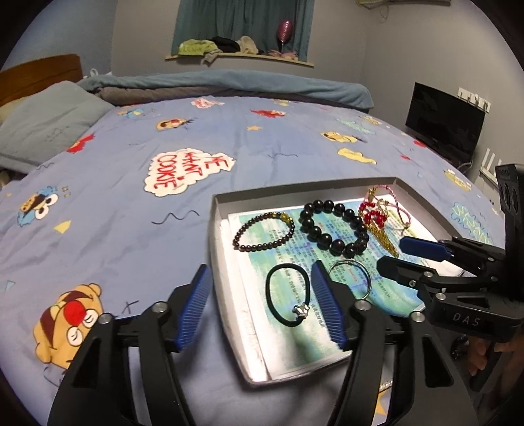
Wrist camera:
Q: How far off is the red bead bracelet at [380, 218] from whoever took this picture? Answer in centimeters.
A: 23.8 centimeters, roughly.
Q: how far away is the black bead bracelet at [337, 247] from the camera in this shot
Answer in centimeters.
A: Around 19.5 centimeters.
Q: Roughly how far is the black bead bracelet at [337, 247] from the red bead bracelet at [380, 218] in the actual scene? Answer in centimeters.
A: Looks like 9.6 centimeters.
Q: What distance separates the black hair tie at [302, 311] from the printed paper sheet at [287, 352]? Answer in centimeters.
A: My estimate is 3.7 centimeters.
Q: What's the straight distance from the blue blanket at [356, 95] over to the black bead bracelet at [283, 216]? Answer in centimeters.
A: It comes to 120.3 centimeters.
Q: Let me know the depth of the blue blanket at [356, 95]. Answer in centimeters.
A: It's about 99.1 centimeters away.
